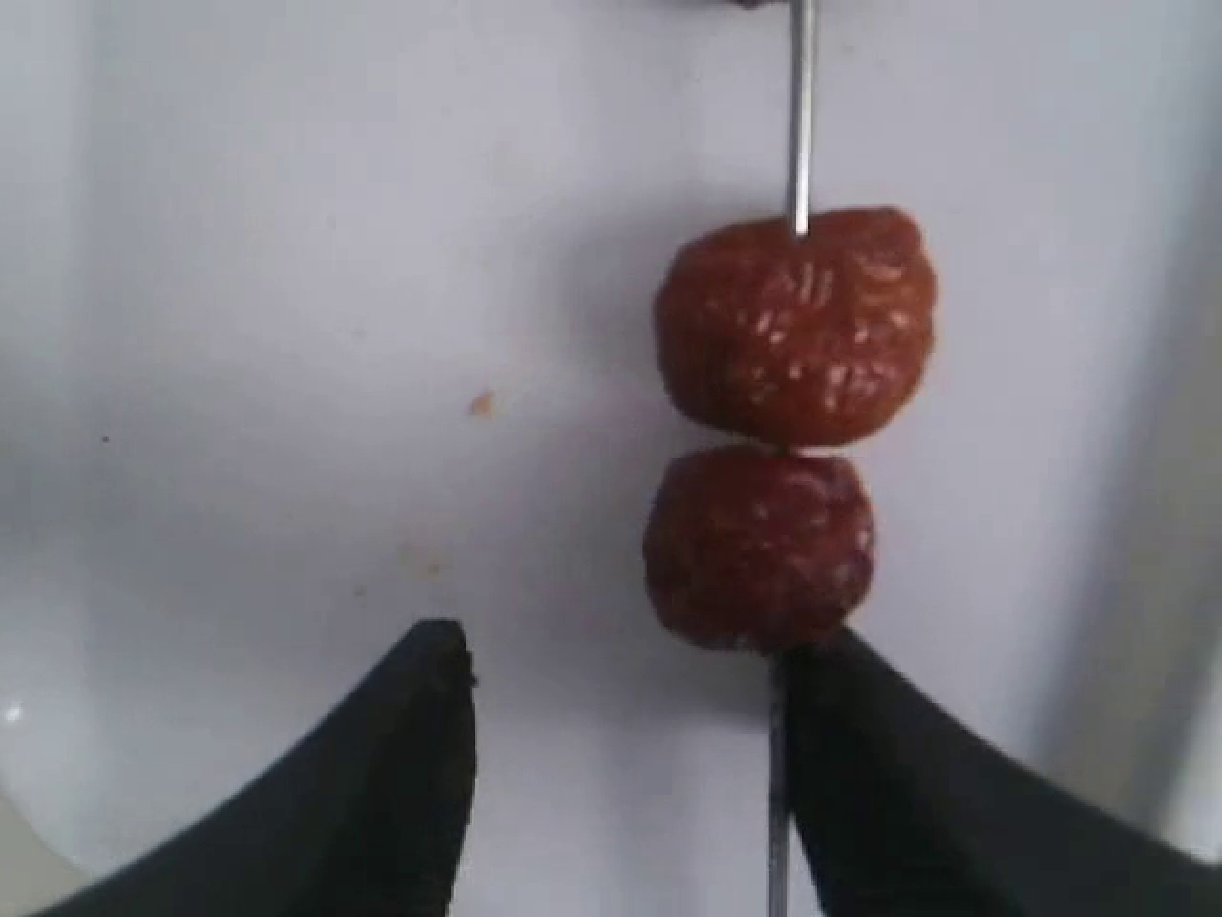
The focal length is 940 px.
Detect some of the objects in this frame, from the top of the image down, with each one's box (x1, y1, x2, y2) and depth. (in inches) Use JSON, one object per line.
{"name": "white plate", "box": [0, 0, 1222, 917], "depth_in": 5.5}
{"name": "metal skewer", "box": [768, 0, 819, 917], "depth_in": 4.3}
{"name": "red meatball", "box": [655, 208, 938, 447], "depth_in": 3.7}
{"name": "red meatball", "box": [643, 445, 874, 653], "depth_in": 3.9}

